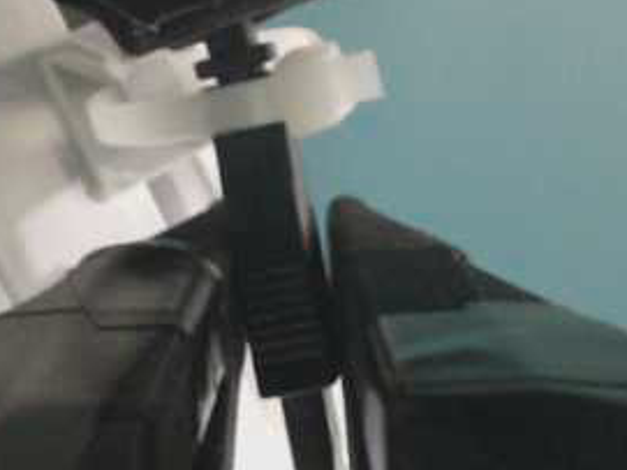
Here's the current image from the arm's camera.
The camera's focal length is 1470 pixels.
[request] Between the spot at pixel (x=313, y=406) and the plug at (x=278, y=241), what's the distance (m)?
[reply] distance from the spot at pixel (x=313, y=406) to the plug at (x=278, y=241) is roughly 0.019 m
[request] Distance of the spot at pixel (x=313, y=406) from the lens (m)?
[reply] The photo places the spot at pixel (x=313, y=406) at a depth of 0.158 m.
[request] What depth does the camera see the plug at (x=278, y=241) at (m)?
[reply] In camera coordinates, the plug at (x=278, y=241) has a depth of 0.153 m.
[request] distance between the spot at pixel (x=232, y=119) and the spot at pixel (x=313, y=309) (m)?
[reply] The estimated distance from the spot at pixel (x=313, y=309) to the spot at pixel (x=232, y=119) is 0.021 m.
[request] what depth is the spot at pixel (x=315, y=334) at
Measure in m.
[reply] The spot at pixel (x=315, y=334) has a depth from the camera of 0.154 m.
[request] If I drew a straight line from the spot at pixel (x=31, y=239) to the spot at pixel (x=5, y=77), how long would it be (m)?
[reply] The real-world distance between the spot at pixel (x=31, y=239) and the spot at pixel (x=5, y=77) is approximately 0.018 m.
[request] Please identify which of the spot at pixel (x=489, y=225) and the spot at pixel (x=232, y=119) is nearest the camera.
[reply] Of the spot at pixel (x=489, y=225) and the spot at pixel (x=232, y=119), nearest the camera position is the spot at pixel (x=232, y=119).
